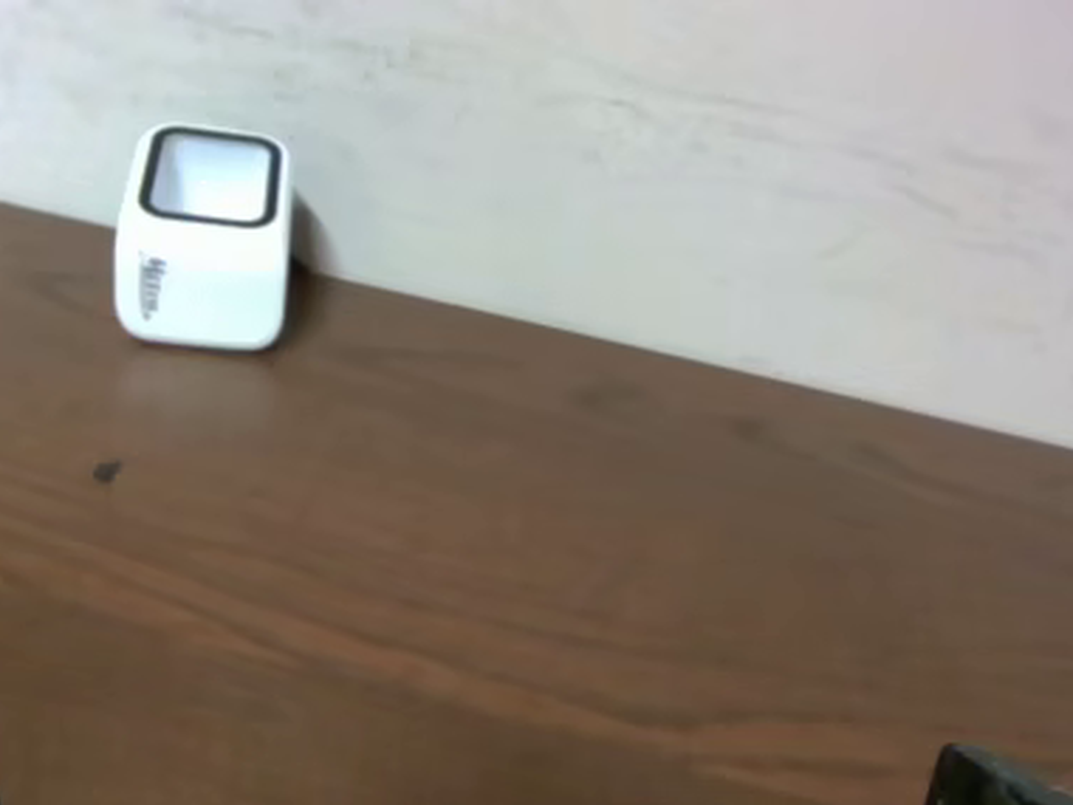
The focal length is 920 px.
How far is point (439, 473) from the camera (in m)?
0.43
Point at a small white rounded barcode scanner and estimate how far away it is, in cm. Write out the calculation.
Pixel: (207, 201)
Edges: (117, 228), (288, 245)
Apparent size = √((288 − 117)² + (245 − 228)²) = 172 px
True size ≈ 8.6 cm
Distance from the camera = focal length × true size ÷ apparent size = 920 × 8.6 ÷ 172 = 46.0 cm
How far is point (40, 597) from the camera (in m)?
0.32
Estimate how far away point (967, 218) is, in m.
0.51
